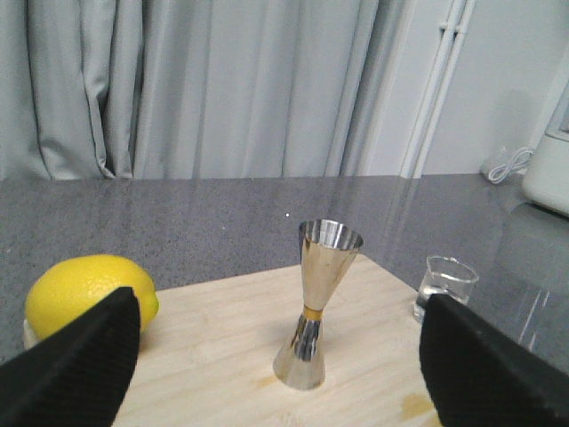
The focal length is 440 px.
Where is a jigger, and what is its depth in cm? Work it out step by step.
Position in the image: (329, 245)
Opposite edges: (288, 384), (334, 221)
Size in pixels = √((334 - 288)² + (384 - 221)²) = 169 px
Actual size ≈ 12.5 cm
Distance from the camera = focal length × actual size / size in pixels = 440 × 12.5 / 169 = 32.5 cm
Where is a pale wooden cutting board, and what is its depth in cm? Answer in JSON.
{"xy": [216, 335], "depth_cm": 36.1}
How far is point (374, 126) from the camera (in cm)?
98.7
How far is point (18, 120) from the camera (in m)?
0.585
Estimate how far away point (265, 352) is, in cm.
35.4
